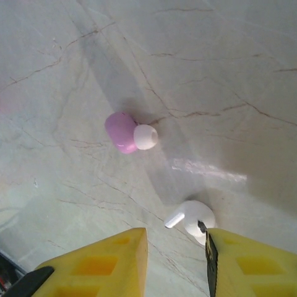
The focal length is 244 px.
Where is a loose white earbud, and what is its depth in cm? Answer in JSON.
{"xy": [190, 218], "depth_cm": 11.9}
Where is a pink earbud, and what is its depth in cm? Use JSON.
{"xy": [126, 132], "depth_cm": 11.7}
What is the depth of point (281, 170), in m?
0.095
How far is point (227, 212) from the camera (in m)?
0.116
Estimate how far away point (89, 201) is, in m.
0.181
